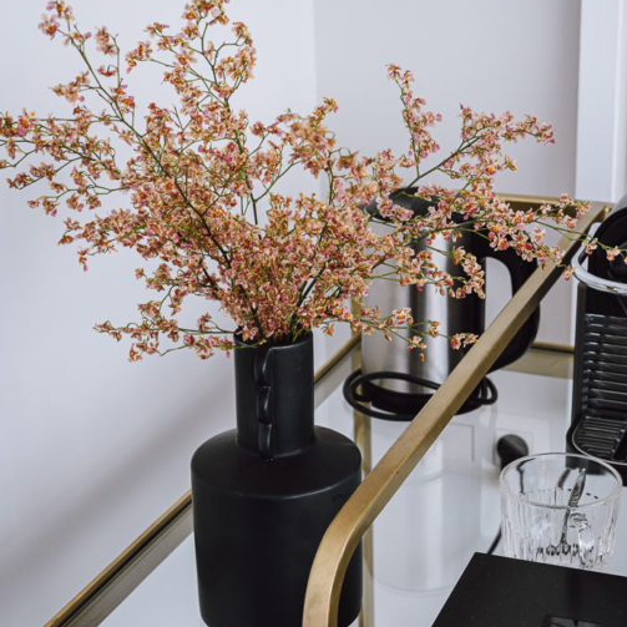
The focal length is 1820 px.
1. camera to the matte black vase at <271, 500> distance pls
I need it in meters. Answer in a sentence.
From the lens, the matte black vase at <271, 500> is about 1.25 m away.
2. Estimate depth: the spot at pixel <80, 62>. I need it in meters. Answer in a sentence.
In camera coordinates, the spot at pixel <80, 62> has a depth of 1.45 m.
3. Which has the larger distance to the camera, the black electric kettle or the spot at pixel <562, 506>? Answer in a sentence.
In this photo, of the black electric kettle and the spot at pixel <562, 506>, the more distant one is the black electric kettle.
